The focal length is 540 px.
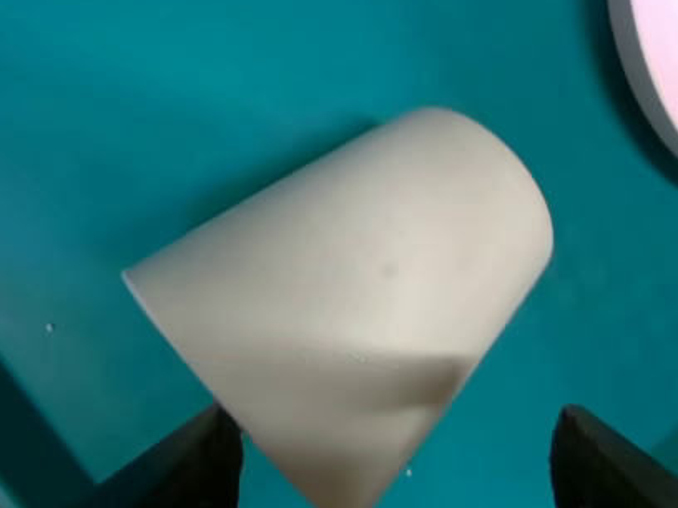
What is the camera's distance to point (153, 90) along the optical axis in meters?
0.155

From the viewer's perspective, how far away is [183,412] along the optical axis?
0.166 m

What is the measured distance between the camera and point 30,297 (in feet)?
0.503

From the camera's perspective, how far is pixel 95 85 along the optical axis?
0.151 meters

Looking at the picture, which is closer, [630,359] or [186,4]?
[186,4]

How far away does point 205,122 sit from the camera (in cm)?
15.9

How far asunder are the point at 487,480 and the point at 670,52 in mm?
180

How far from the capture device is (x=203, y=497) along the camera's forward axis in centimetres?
8.3

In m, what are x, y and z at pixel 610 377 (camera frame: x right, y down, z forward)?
(0.108, 0.049, 0.206)

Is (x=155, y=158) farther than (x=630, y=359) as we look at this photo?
No

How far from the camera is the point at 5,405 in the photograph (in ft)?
0.492

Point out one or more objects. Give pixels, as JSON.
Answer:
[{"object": "cup", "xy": [366, 322]}]

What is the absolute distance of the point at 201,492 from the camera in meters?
0.082

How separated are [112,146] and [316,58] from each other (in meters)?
0.064

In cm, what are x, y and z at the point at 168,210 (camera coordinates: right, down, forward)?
(-4.8, -1.3, 15.9)

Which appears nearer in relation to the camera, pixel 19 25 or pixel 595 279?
pixel 19 25

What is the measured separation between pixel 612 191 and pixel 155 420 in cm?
17.7

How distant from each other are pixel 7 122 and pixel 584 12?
188mm
